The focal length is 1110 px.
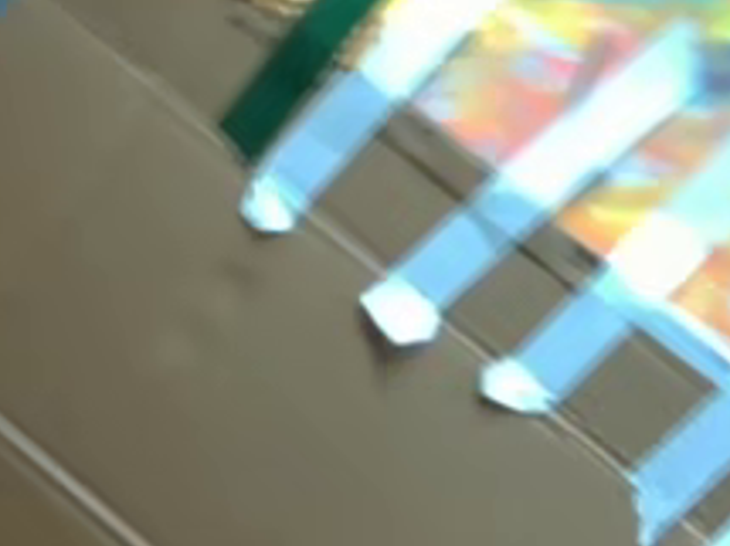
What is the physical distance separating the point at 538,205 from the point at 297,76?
220mm

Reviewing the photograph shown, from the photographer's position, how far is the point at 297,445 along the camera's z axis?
907 millimetres

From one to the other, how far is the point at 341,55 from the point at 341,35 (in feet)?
0.054

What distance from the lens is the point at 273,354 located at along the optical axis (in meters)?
0.910

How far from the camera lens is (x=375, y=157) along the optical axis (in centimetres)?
92.0

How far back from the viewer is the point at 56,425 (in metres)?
0.902

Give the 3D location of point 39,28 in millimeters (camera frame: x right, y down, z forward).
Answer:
(-276, -207, 915)

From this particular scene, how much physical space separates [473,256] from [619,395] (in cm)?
15.9

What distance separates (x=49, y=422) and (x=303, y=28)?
1.277ft

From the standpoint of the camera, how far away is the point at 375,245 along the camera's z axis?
0.916 metres

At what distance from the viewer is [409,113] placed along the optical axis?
0.922m

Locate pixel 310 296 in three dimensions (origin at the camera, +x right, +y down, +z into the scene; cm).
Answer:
(-4.8, 2.0, 91.3)

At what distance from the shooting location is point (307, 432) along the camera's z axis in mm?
908

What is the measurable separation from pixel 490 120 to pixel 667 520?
0.347m

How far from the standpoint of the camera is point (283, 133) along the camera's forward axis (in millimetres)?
918

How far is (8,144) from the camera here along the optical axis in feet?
2.987

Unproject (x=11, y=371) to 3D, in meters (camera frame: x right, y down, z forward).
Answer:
(-0.300, 0.083, 0.902)

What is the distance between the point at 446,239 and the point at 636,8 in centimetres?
23.2
